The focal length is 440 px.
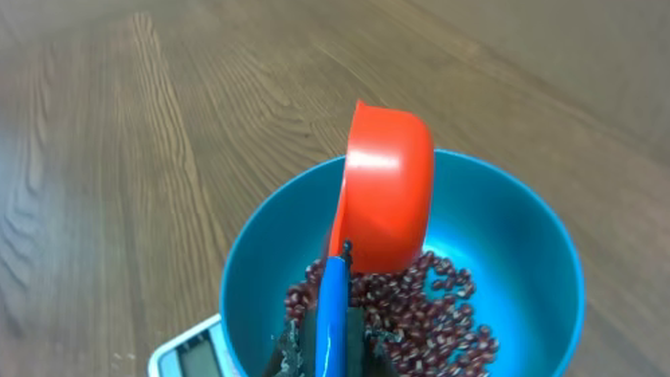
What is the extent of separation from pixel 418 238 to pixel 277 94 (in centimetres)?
42.5

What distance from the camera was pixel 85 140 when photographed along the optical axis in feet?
1.712

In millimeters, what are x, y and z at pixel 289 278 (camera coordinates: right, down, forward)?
(-27, 54, 262)

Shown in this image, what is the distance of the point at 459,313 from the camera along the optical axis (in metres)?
0.245

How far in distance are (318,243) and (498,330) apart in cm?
11.7

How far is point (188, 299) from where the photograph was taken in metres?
0.334

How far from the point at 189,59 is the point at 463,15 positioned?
389 millimetres

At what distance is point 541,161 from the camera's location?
38.8 centimetres

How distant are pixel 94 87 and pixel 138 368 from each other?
0.462 m

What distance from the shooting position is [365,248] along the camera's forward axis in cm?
14.0

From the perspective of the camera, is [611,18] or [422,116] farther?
[422,116]

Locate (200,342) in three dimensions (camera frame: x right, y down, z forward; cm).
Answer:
(-8.8, 10.1, 28.6)

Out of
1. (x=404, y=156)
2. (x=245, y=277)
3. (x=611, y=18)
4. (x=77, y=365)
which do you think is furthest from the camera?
(x=611, y=18)

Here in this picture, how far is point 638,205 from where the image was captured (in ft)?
1.108

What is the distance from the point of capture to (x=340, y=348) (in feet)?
0.245

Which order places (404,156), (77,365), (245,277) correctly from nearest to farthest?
(404,156) → (245,277) → (77,365)

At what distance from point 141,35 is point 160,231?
47.7cm

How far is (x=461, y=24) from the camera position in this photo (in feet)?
1.908

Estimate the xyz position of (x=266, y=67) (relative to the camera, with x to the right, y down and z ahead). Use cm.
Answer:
(-9.1, -16.1, 58.7)

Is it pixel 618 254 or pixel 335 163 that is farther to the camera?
pixel 618 254

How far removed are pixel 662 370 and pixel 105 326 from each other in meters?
0.374

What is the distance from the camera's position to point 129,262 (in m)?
0.371

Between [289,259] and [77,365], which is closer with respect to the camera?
[289,259]
